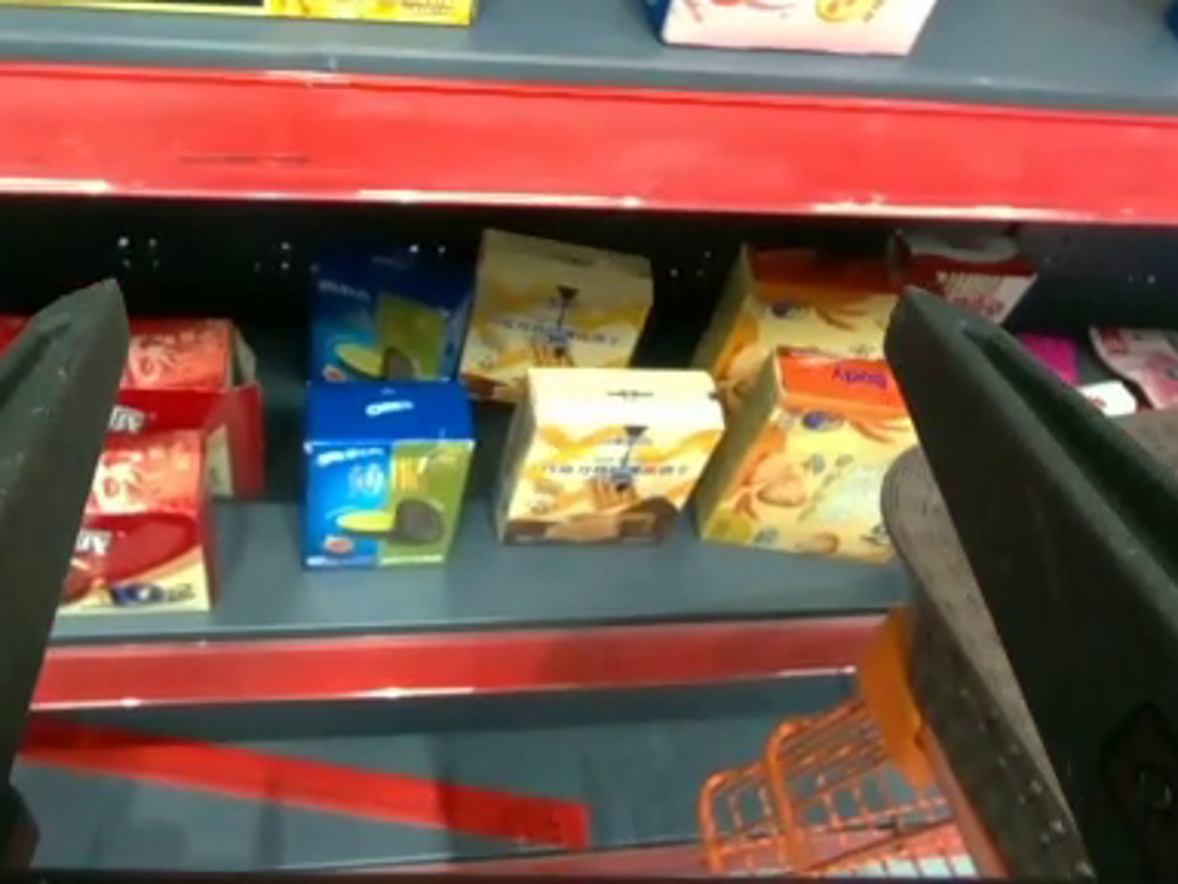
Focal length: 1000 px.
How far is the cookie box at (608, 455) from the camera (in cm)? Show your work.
Real size ≈ 11.8 cm
Edges: (504, 455), (707, 455)
Apparent size = 707 - 504 = 203 px
Distance from the camera = focal length × real size / apparent size = 1000 × 11.8 / 203 = 58.1 cm
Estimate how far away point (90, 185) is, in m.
0.288
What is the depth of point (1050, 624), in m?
0.092
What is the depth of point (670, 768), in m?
0.947
